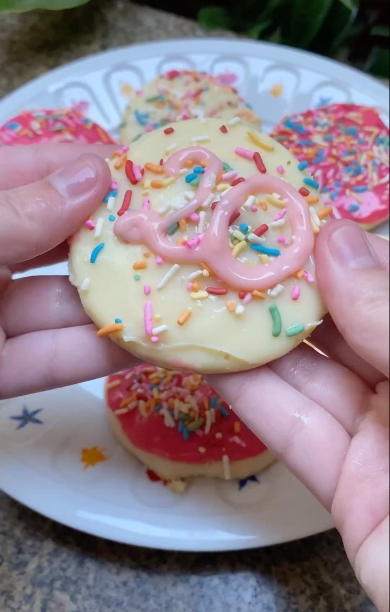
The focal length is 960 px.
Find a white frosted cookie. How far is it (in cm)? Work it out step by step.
Location: (203, 250)
Edges: (157, 363), (251, 132)
Apparent span = √((251 - 157)² + (363 - 132)²) = 249 px
True span ≈ 7.2 cm
Distance from the camera = focal length × true span / apparent span = 960 × 7.2 / 249 = 27.8 cm
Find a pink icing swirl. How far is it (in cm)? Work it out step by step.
Location: (218, 226)
Edges: (125, 213), (312, 242)
Apparent span = √((312 - 125)² + (242 - 213)²) = 189 px
True span ≈ 5.4 cm
Distance from the camera = focal length × true span / apparent span = 960 × 5.4 / 189 = 27.4 cm
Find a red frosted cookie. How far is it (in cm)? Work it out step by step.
Location: (181, 426)
Edges: (105, 386), (263, 469)
Apparent span = √((263 - 105)² + (469 - 386)²) = 178 px
True span ≈ 6.2 cm
Distance from the camera = focal length × true span / apparent span = 960 × 6.2 / 178 = 33.4 cm
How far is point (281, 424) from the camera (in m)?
0.28
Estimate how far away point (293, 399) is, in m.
0.28
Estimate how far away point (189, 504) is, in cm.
32.0
